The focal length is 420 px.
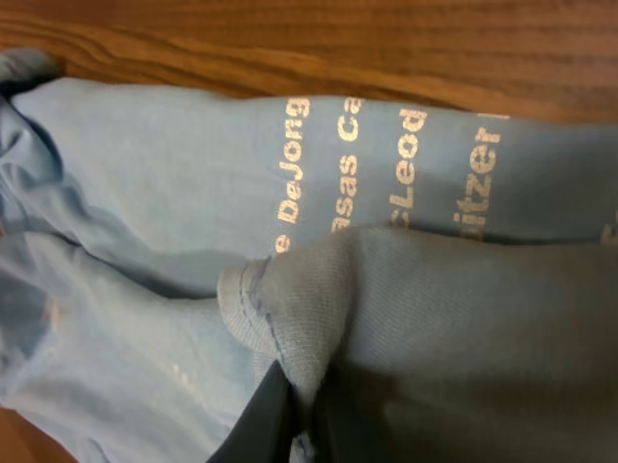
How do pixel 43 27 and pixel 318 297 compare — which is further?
pixel 43 27

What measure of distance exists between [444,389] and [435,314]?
0.018 m

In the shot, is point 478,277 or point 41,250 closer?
point 478,277

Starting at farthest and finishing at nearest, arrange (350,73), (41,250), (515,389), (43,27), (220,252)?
(43,27), (41,250), (220,252), (350,73), (515,389)

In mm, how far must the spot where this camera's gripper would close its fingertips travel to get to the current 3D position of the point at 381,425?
25

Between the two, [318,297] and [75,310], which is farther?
[75,310]

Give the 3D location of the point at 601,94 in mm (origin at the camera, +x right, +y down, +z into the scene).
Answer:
(70, -33, 100)

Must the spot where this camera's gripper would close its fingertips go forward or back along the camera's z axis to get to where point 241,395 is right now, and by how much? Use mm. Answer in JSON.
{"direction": "forward", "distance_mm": 50}

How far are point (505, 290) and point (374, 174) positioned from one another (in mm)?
49

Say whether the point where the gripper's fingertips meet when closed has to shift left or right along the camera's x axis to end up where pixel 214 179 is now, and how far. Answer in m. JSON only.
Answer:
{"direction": "left", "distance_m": 0.034}

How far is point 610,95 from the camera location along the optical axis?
99 mm

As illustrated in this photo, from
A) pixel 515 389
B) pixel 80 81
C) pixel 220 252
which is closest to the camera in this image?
pixel 515 389

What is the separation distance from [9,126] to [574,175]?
0.798ft

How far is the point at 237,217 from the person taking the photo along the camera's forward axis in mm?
156

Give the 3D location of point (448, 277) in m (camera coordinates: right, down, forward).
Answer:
(0.035, 0.011, 0.104)

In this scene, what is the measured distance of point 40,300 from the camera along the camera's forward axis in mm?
228

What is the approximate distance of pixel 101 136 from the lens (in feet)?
0.602

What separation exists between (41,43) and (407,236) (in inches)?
10.37

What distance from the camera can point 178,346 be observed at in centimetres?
15.6

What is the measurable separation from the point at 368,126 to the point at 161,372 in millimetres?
129

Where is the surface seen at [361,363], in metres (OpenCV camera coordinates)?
(0.013, 0.033, 0.105)

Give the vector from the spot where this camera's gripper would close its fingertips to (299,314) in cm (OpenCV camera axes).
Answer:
(-0.1, -1.6, 0.1)

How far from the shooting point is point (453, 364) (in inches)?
3.94

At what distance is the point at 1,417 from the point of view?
0.305 metres

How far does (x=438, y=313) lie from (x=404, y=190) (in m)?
0.037

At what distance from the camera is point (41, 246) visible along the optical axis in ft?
0.715

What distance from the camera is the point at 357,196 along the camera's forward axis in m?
0.130
